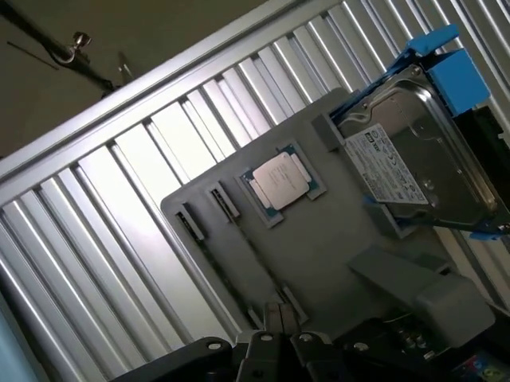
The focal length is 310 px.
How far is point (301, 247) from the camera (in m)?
0.296
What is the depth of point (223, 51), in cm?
30.2
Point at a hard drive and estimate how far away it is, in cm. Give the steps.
Position in the image: (408, 150)
Edges: (371, 92), (452, 227)
Apparent size = sqrt((452 - 371)^2 + (227 - 92)^2) = 157 px
Real size: about 9.8 cm
Distance = focal length * real size / apparent size = 310 * 9.8 / 157 = 19.4 cm
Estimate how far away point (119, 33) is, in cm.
113.1
